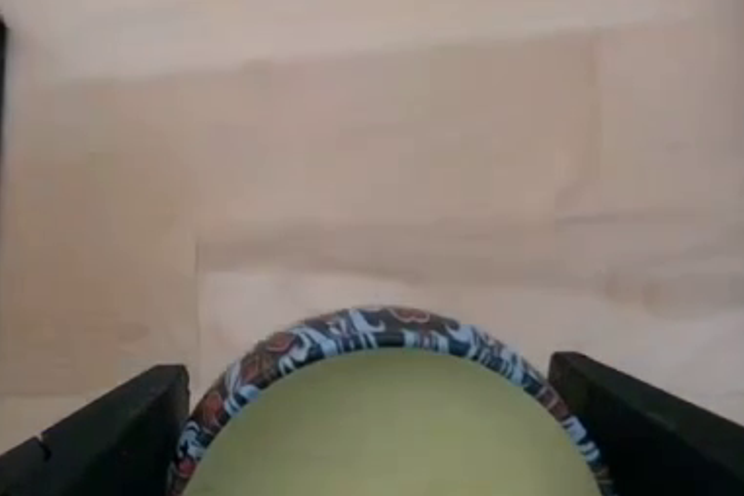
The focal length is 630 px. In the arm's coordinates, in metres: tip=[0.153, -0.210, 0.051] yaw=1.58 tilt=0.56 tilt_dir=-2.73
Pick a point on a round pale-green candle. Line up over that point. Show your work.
Round pale-green candle: at (387, 487)
Spot straight below the gripper: (367, 378)
Offset right in the image ≈ 0.006 m
Offset up in the image ≈ -0.013 m
Image right, in the arm's axes = (cos(yaw), sin(yaw)) = (cos(1.58), sin(1.58)) = (-0.009, 1.000)
Image up, in the arm's axes = (-sin(yaw), cos(yaw)) = (-1.000, -0.009)
Move = offset right × image right + offset up × image up = 0.006 × (-0.009, 1.000) + (-0.013) × (-1.000, -0.009) = (0.013, 0.006) m
New position = tip + move = (0.153, -0.210) + (0.013, 0.006) = (0.166, -0.204) m
Length of the move = √(0.013² + 0.006²) = 0.014 m
Lined up already (within 0.02 m)? 0.014 < 0.02, so yes
